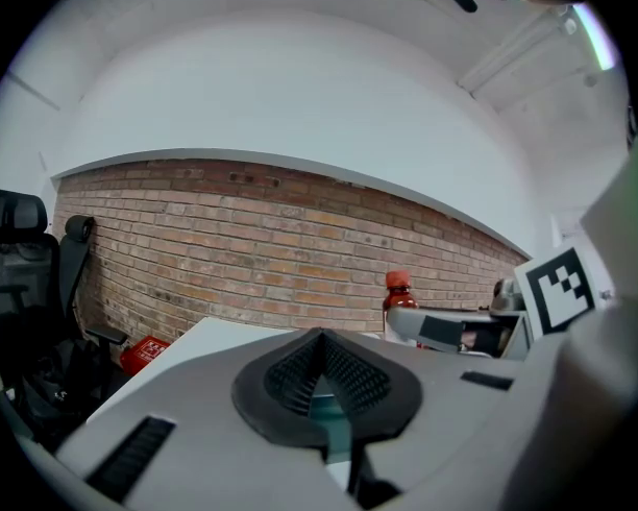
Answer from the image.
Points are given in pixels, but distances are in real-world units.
Q: What's the distance between point x=291, y=218 and point x=320, y=250? Roughly is fine.
A: 0.18 m.
Q: The bottle — depth? Roughly is fine.
A: 0.17 m.
Q: Does point x=363, y=220 sit beyond the 1.3 m mark from the camera? Answer yes or no.
A: No.
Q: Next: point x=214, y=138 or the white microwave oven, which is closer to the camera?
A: White microwave oven not found.
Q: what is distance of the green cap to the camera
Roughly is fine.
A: No green cap in view.
